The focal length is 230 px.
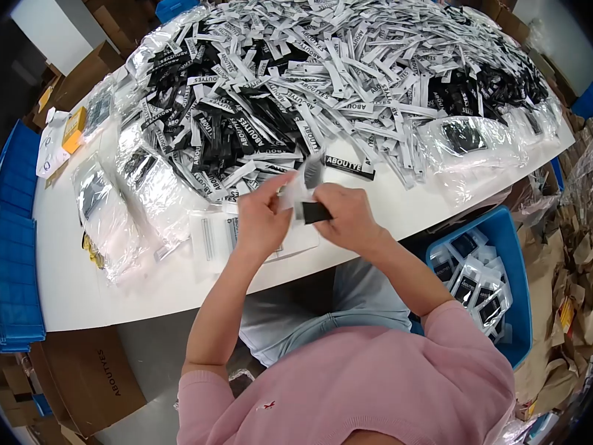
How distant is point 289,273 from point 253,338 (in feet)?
0.812

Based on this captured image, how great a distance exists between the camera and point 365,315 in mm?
481

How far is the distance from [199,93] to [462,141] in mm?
638

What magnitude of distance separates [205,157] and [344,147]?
30.4cm

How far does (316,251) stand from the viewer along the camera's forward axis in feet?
1.412

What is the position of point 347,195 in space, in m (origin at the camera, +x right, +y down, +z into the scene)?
(0.061, -0.032, 0.265)

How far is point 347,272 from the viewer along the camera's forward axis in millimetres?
554

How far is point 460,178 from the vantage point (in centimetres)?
41.8

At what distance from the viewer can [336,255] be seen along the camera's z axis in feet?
1.398

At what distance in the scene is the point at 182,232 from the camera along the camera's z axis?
16.86 inches

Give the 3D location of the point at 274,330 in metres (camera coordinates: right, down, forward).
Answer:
(-0.053, 0.260, 0.505)

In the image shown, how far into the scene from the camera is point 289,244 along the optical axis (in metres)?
0.435

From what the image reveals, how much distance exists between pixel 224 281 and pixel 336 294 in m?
0.383

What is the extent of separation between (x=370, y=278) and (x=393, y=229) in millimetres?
136

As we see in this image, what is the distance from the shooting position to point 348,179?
1.538ft

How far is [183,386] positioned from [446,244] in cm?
81.3

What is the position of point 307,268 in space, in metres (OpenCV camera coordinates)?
(0.020, 0.084, 0.416)

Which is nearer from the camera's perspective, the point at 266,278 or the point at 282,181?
the point at 282,181

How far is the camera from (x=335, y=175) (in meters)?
0.471
